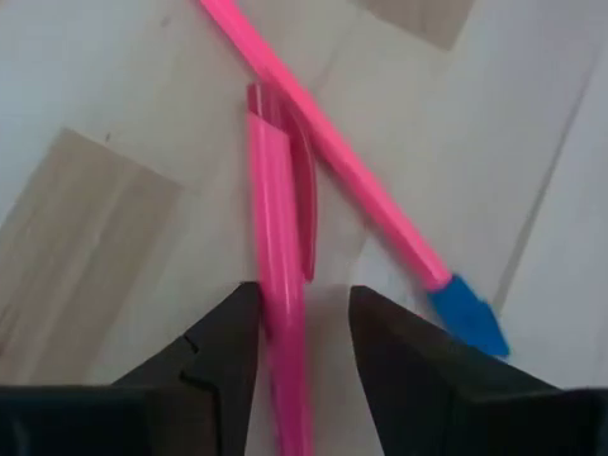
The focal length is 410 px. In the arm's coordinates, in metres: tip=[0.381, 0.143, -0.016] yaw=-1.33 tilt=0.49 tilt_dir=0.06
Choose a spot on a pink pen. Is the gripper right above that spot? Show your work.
Pink pen: at (285, 266)
Spot straight below the gripper: (305, 302)
Gap right in the picture ~ -0.007 m
Gap up in the picture ~ 0.009 m
Picture right, in the arm's axes = (cos(yaw), sin(yaw)) = (cos(-1.33), sin(-1.33)) = (0.238, -0.971)
Picture up, in the arm's axes = (-sin(yaw), cos(yaw)) = (0.971, 0.238)
Move = gap right * picture right + gap up * picture up = -0.007 * (0.238, -0.971) + 0.009 * (0.971, 0.238) = (0.007, 0.009) m
Goal = tip + move = (0.381, 0.143) + (0.007, 0.009) = (0.388, 0.152) m
Length of the move = sqrt(0.007**2 + 0.009**2) = 0.011 m
Lined up (within 0.02 m)? 0.011 < 0.02, so yes
